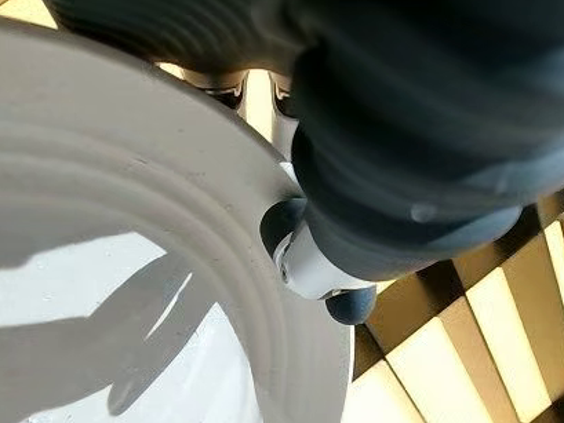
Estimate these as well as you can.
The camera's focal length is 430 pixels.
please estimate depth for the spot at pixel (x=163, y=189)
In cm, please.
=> Around 13.1 cm.
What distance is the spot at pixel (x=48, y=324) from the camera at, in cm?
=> Looks like 13.5 cm.
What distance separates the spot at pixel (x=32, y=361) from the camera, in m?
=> 0.134 m.
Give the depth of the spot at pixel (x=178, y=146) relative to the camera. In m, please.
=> 0.118 m from the camera.
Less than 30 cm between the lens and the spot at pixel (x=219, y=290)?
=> yes
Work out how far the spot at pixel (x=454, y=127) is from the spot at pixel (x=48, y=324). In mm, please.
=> Approximately 135 mm.
